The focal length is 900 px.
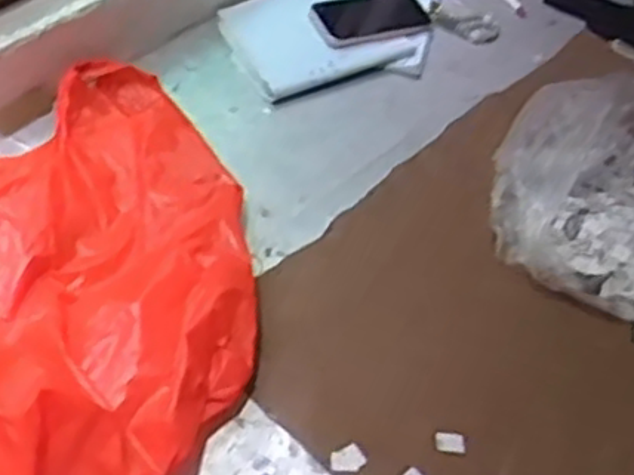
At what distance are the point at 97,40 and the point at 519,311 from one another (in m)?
0.565

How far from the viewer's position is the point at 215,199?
37.62 inches

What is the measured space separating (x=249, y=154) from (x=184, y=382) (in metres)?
0.316

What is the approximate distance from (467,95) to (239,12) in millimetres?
308

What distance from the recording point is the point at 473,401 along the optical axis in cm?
90.1

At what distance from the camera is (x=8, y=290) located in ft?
2.818

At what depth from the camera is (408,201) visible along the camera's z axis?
1021 mm

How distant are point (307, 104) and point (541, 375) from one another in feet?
1.363

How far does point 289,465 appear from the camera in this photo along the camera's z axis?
83.0 cm

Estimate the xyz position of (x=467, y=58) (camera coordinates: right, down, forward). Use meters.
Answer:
(0.192, -0.233, 1.194)

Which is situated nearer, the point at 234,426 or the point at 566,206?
the point at 234,426

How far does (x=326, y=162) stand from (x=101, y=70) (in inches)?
11.08

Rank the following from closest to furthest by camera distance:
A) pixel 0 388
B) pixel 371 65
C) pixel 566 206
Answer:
pixel 0 388
pixel 566 206
pixel 371 65

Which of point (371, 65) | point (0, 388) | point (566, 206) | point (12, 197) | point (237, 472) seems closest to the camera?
point (0, 388)

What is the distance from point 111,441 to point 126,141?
37.5cm

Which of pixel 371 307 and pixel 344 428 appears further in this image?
pixel 371 307

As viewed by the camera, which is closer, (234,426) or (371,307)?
(234,426)

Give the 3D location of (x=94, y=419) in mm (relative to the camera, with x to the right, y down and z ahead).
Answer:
(-183, 150, 725)

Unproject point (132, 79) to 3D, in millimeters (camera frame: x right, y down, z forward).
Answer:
(-217, -187, 1033)

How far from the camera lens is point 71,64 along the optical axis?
3.382 feet

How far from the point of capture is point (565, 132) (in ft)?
3.375

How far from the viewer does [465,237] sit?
3.331 ft

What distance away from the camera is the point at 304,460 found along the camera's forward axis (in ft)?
2.736
